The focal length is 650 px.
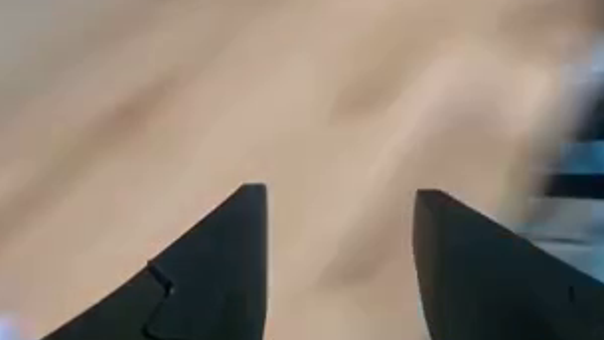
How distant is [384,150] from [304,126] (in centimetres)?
6.4

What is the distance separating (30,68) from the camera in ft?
0.682

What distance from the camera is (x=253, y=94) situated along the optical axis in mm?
282

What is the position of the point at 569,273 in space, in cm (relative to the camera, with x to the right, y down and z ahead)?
(3.0, 1.1, 7.5)

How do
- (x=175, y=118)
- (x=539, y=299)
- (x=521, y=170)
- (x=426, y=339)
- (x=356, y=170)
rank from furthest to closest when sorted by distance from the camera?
(x=521, y=170) → (x=426, y=339) → (x=356, y=170) → (x=175, y=118) → (x=539, y=299)

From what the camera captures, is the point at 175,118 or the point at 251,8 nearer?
the point at 175,118

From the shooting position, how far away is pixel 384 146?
35.3 centimetres

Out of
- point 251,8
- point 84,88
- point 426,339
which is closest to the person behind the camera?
point 84,88

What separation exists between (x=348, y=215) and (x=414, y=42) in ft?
0.369

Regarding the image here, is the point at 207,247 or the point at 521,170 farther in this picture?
the point at 521,170

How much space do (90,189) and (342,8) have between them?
0.163m

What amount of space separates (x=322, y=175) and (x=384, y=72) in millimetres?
74

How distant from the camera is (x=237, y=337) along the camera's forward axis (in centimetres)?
7.9

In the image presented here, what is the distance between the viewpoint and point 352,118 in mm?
333

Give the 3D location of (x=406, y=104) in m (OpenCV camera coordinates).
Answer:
(0.059, -0.038, 0.368)

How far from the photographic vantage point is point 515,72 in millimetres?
468

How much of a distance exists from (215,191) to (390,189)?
12.4 centimetres

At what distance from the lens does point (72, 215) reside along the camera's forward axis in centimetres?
22.2

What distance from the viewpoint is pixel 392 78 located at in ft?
1.172

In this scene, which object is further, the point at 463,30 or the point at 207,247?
the point at 463,30

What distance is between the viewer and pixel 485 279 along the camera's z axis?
0.247 ft

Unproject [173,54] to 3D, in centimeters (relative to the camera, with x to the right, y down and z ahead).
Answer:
(-5.1, -4.6, 24.9)

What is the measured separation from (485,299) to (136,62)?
0.190m
